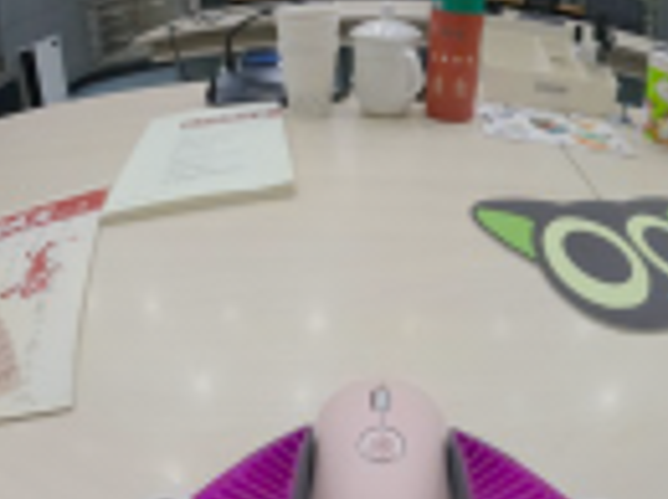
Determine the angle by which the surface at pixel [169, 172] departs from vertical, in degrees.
89
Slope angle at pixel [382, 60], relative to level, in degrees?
87
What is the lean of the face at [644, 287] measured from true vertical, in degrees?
90
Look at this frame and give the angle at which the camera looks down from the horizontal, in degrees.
36
